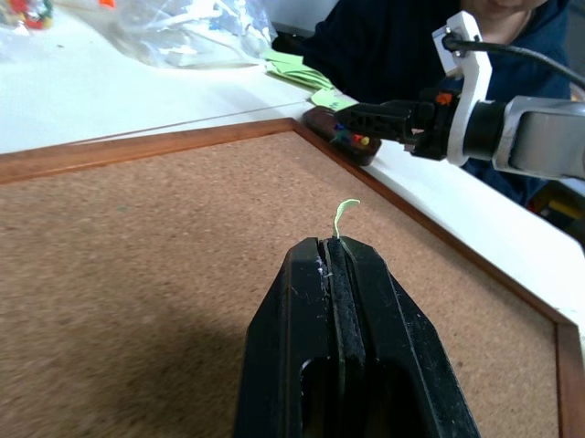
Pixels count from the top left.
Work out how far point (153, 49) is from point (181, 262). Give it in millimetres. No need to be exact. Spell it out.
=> two hundred seventy-nine millimetres
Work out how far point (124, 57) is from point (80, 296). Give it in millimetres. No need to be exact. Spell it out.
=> two hundred ninety-seven millimetres
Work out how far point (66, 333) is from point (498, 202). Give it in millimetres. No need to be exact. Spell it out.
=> five hundred twenty-four millimetres
